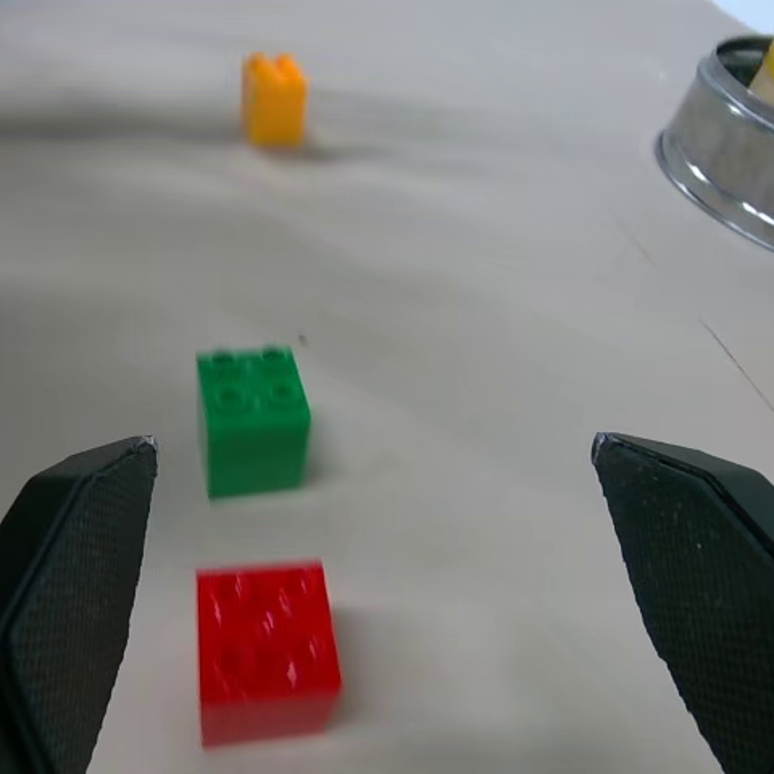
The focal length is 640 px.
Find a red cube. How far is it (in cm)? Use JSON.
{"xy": [266, 650], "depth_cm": 14.0}
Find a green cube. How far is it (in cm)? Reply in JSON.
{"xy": [253, 418], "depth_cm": 18.7}
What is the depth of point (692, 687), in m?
0.076
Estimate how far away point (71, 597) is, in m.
0.068
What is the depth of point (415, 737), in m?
0.160
